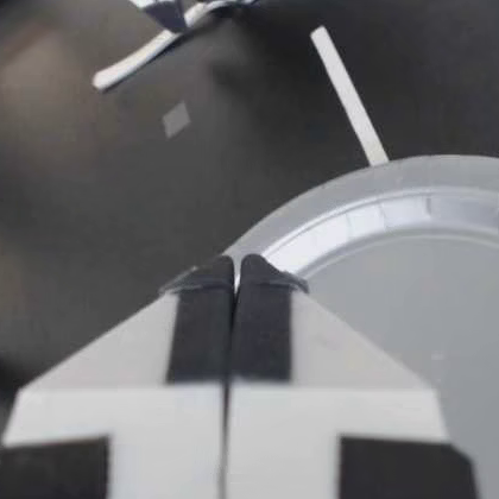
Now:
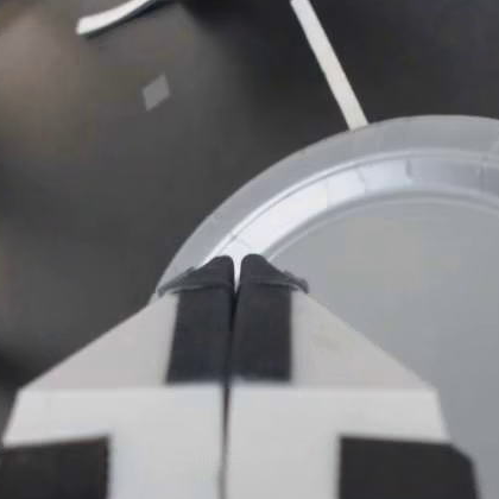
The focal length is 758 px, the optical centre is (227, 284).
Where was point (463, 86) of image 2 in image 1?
[482, 126]
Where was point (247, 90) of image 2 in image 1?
[268, 122]
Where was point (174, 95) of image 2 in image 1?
[193, 124]
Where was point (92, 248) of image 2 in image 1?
[111, 273]
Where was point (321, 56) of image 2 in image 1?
[341, 90]
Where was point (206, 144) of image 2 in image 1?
[226, 173]
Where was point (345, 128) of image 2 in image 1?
[365, 165]
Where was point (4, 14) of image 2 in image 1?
[23, 36]
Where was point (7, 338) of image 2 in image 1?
[26, 358]
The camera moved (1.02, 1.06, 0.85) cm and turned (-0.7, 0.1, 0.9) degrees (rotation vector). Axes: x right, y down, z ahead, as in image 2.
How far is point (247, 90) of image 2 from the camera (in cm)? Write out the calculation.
In image 1: (268, 122)
Lens distortion: small
With the camera's turn undone = (268, 122) rotated by (0.7, -0.1, -0.9) degrees = (264, 112)
Shift in y = 112 − 90 = 22 px
Pixels from centre = 112 − 284 = -172 px
Depth = (focal length × move down − pixels from centre × move ahead) ÷ shift = (758 × 1.06 − (-172) × 0.85) ÷ 22 = (803.48 − (-146.2)) ÷ 22 = 949.68 ÷ 22 = 43.2 cm
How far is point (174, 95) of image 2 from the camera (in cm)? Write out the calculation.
In image 1: (193, 124)
Lens distortion: small
With the camera's turn undone = (193, 124) rotated by (0.7, -0.1, -0.9) degrees = (189, 115)
Shift in y = 115 − 95 = 20 px
Pixels from centre = 115 − 284 = -169 px
Depth = (focal length × move down − pixels from centre × move ahead) ÷ shift = (758 × 1.06 − (-169) × 0.85) ÷ 20 = (803.48 − (-143.65)) ÷ 20 = 947.13 ÷ 20 = 47.4 cm
